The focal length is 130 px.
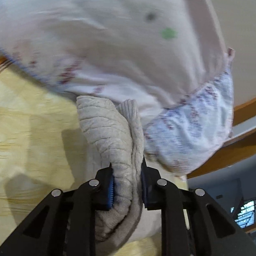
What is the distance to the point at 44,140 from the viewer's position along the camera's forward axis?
0.493 feet

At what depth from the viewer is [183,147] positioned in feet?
1.134

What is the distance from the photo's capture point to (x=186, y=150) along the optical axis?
0.355m

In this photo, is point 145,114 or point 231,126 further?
point 231,126

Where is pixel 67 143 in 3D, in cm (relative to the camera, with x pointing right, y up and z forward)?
(-9.5, -2.5, 17.8)

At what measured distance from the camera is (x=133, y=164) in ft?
0.343

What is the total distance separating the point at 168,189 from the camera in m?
0.071

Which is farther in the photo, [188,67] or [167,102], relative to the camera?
[167,102]

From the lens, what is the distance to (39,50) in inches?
4.30

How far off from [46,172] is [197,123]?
1.196 ft

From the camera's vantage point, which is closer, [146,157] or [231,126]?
[146,157]

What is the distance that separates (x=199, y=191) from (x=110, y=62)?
180 millimetres

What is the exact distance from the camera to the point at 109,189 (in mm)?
75

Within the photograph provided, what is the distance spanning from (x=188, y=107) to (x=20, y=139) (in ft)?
1.163

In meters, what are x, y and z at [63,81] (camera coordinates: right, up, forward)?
(-0.099, 0.072, 0.165)

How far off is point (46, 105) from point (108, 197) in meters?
0.173

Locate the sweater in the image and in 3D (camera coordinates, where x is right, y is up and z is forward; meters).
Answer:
(108, 133), at (-0.017, -0.005, 0.110)

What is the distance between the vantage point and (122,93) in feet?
0.684
